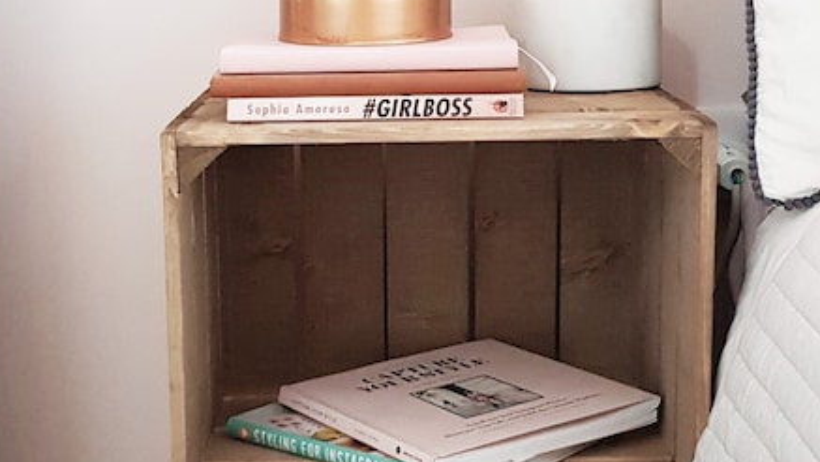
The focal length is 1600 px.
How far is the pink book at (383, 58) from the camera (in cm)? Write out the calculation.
Endpoints: (221, 53), (519, 47)
Physical size ≈ 23.1 cm
Apparent size = sqrt((519 - 221)^2 + (53 - 47)^2) = 298 px
Depth = focal length * physical size / apparent size = 1600 * 23.1 / 298 = 124.0 cm
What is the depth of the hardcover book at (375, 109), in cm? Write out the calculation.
Endpoints: (226, 111), (525, 105)
Physical size ≈ 22.8 cm
Apparent size = sqrt((525 - 226)^2 + (111 - 105)^2) = 299 px
Depth = focal length * physical size / apparent size = 1600 * 22.8 / 299 = 122.0 cm
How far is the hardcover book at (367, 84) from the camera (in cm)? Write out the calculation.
Endpoints: (209, 86), (526, 80)
Physical size ≈ 24.3 cm
Apparent size = sqrt((526 - 209)^2 + (86 - 80)^2) = 317 px
Depth = focal length * physical size / apparent size = 1600 * 24.3 / 317 = 122.6 cm
